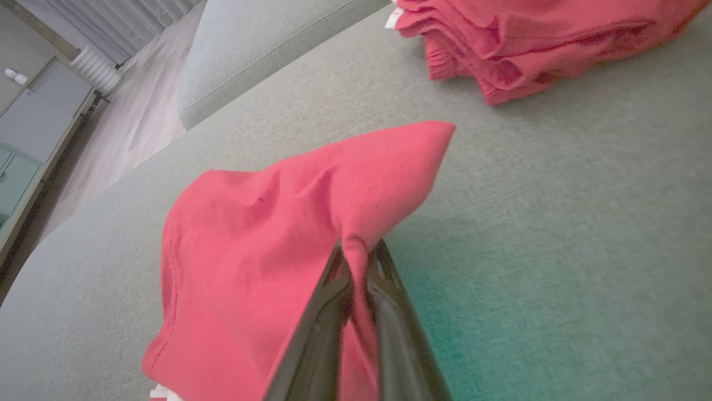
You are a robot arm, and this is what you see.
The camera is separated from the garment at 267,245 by 12.9cm.
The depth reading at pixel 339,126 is 23.4cm.
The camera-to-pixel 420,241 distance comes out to 16.4cm.
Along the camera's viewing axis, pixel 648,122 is 14.1cm out.
